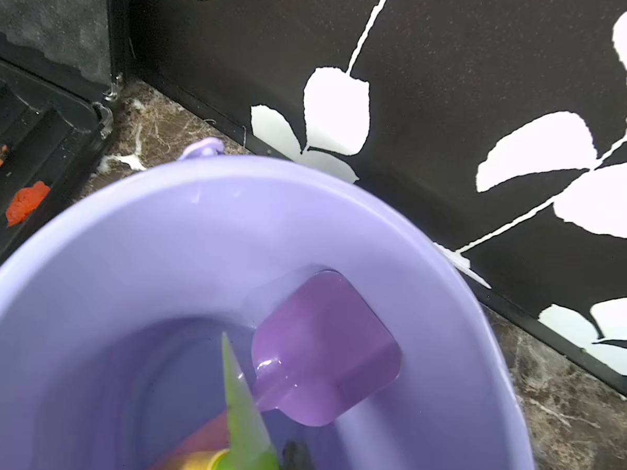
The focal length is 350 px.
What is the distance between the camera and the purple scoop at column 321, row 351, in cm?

approx. 20.2 cm

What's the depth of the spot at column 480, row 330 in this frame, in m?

approx. 0.159 m

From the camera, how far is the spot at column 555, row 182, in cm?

approx. 31.6 cm

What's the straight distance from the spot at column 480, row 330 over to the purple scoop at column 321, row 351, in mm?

approx. 84 mm

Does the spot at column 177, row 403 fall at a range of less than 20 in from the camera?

yes

